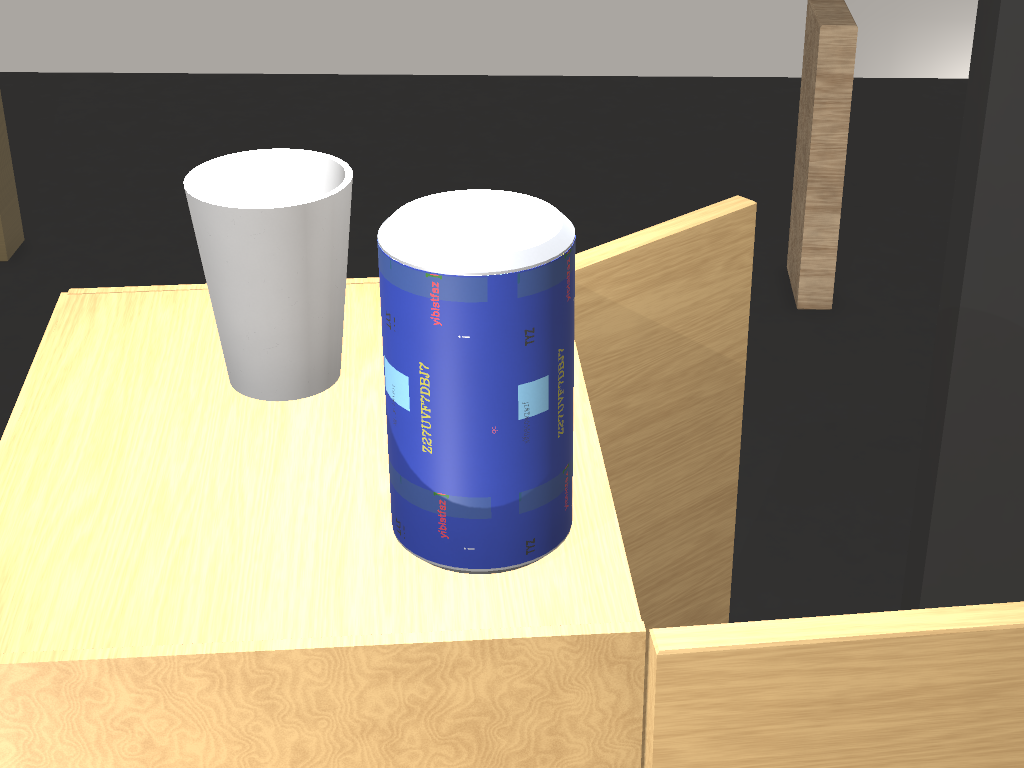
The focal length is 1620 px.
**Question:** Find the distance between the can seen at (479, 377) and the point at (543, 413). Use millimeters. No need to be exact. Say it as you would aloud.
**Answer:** Twenty-nine millimetres.

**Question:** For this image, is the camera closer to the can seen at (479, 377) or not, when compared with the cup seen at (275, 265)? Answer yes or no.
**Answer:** Yes.

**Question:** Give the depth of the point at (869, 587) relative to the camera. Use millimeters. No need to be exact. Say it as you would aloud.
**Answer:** Two thousand seven hundred thirty-three millimetres.

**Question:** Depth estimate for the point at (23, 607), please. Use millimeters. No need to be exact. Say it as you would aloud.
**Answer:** Five hundred fifty-seven millimetres.

